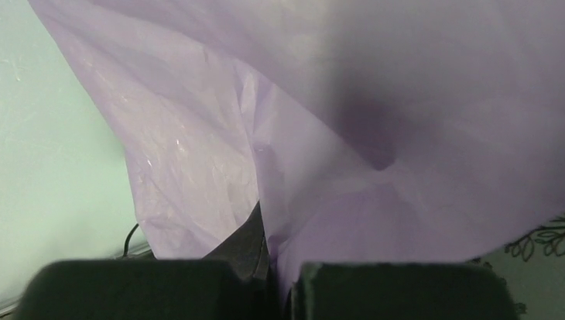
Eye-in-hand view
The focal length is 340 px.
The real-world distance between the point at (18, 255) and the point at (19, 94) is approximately 38.1 cm.
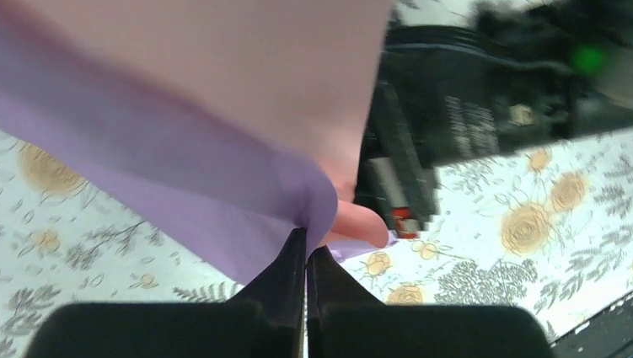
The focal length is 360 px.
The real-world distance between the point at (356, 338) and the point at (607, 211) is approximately 33.3 cm.
